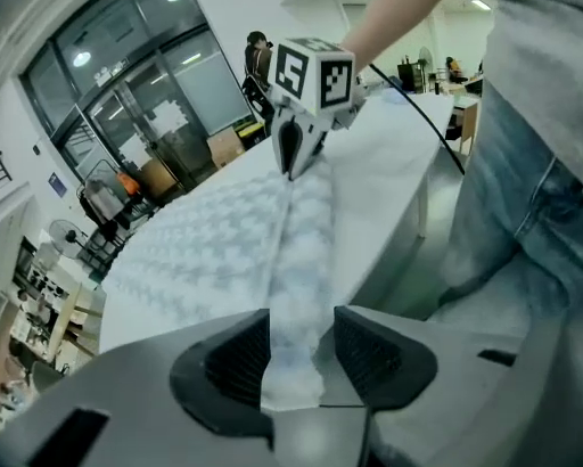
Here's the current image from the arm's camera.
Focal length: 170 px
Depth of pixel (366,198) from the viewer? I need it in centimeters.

20.3

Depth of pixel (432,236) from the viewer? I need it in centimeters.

82.6

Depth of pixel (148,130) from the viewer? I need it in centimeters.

221.5

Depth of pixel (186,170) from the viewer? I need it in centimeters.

289.2

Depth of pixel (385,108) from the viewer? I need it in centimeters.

42.0

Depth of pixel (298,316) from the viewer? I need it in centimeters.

13.5

